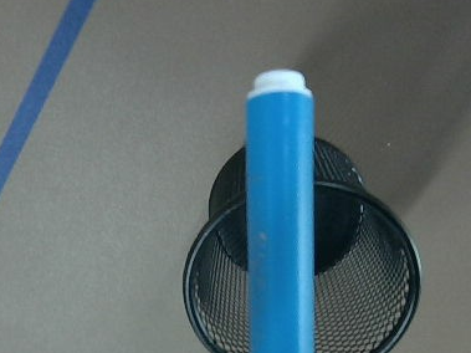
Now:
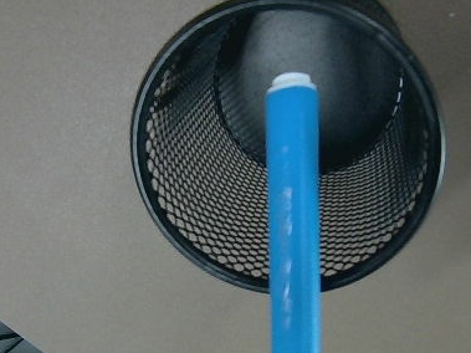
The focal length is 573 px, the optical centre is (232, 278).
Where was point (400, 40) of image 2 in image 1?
[373, 196]
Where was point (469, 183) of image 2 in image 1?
[430, 260]
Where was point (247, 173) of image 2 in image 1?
hidden
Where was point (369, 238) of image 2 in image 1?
[375, 327]
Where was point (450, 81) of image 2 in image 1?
[398, 188]
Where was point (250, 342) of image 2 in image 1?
out of view
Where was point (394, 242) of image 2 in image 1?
[397, 332]
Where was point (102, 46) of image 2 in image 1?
[116, 210]
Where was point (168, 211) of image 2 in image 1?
[216, 342]
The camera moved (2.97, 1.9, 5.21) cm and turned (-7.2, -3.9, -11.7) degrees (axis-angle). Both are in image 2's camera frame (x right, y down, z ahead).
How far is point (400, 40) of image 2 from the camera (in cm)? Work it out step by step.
In image 1: (373, 196)
Lens distortion: small
With the camera's turn undone = (373, 196) rotated by (7.2, 3.9, 11.7) degrees = (441, 155)
Disparity in y = 155 - 40 = 115 px
Pixels from centre = 155 - 278 = -123 px
Depth = (focal length * move down - pixels from centre * move ahead) / disparity = (573 * 1.9 - (-123) * 5.21) / 115 = (1088.7 - (-640.83)) / 115 = 1729.53 / 115 = 15.0 cm
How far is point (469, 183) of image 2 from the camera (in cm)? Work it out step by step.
In image 1: (430, 260)
Lens distortion: small
With the camera's turn undone = (430, 260) rotated by (7.2, 3.9, 11.7) degrees = (483, 233)
Disparity in y = 233 - 183 = 50 px
Pixels from centre = 233 - 278 = -45 px
Depth = (focal length * move down - pixels from centre * move ahead) / disparity = (573 * 1.9 - (-45) * 5.21) / 50 = (1088.7 - (-234.45)) / 50 = 1323.15 / 50 = 26.5 cm
